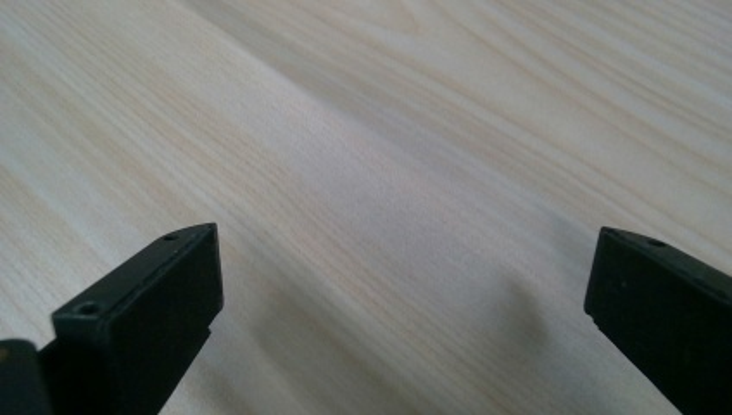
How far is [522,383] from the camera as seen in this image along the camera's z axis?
10.4cm

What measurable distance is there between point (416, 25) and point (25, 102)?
14.3 cm

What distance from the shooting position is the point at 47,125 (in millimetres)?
127

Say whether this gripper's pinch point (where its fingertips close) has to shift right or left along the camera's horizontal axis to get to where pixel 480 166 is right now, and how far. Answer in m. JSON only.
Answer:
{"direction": "right", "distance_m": 0.030}

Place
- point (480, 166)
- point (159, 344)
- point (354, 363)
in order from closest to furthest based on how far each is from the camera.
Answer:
point (159, 344), point (354, 363), point (480, 166)

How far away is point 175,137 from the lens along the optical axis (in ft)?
0.414

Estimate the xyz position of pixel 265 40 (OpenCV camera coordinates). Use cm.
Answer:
(-3.8, -6.3, 14.1)

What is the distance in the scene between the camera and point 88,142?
125mm

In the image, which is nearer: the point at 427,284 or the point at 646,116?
the point at 427,284

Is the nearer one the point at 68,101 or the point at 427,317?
the point at 427,317

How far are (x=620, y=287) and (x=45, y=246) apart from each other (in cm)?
15.4

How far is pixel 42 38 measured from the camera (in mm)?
139

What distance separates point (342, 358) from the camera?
10.5cm

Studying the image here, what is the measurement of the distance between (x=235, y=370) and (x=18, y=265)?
7.4 centimetres

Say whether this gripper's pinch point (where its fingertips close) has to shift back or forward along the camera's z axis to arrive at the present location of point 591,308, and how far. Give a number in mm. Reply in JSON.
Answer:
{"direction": "back", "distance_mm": 25}

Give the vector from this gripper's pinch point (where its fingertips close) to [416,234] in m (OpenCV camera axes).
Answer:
(0.007, 0.002, 0.005)

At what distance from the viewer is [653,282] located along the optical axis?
0.070 metres

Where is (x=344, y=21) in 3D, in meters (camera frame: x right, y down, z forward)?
(-0.008, -0.072, 0.145)

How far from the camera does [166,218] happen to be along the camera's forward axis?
0.383 ft

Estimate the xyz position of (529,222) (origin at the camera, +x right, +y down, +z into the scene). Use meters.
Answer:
(0.052, 0.005, 0.119)

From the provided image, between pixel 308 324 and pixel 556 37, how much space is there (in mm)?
140

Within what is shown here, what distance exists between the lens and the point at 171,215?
0.117m

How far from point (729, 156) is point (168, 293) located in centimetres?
17.6

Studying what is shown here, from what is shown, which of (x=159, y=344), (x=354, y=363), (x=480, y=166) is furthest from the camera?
(x=480, y=166)

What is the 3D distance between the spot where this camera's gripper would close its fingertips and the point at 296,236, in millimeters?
30

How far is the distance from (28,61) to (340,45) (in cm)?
11.3

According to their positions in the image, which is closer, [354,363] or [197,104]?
[354,363]
